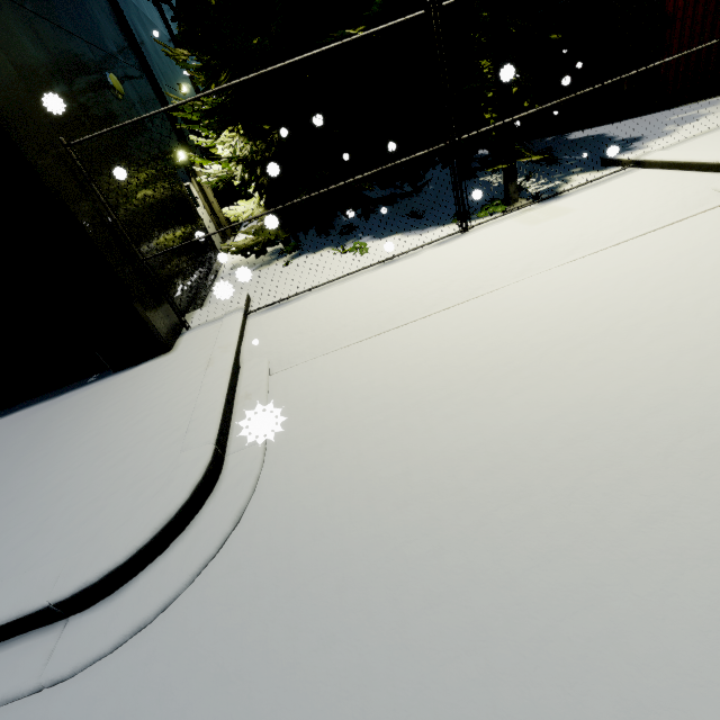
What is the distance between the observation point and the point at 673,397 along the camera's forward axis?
2609 millimetres

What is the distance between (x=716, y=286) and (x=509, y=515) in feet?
10.4

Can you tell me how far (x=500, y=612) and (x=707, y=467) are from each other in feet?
5.05

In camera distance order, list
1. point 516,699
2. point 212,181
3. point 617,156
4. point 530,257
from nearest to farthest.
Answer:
point 516,699
point 530,257
point 617,156
point 212,181

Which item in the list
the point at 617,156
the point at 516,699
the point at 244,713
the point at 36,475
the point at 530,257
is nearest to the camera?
the point at 516,699

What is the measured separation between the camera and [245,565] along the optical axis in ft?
8.43

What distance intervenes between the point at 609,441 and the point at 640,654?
1.24 meters

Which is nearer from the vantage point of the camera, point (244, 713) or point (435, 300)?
point (244, 713)

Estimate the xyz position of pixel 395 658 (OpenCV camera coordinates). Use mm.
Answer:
(185, 1558, 1878)

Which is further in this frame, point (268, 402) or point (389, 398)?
point (268, 402)

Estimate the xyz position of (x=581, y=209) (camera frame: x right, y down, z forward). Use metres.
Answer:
(3.45, -2.34, 5.62)

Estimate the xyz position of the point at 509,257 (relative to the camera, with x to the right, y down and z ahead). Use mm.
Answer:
(2095, -1446, 5059)

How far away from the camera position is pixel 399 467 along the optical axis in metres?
2.84

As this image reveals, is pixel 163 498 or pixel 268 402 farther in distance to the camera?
pixel 268 402

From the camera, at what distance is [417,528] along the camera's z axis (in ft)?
7.89

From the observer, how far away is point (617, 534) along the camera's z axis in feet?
6.62

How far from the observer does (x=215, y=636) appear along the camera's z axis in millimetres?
2238

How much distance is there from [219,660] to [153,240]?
23.4 feet

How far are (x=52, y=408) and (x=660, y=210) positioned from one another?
902 cm

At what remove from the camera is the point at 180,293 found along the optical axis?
24.0 feet

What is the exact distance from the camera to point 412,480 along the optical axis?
2.71m

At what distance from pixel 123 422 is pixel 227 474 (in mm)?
1905

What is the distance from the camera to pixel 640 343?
122 inches
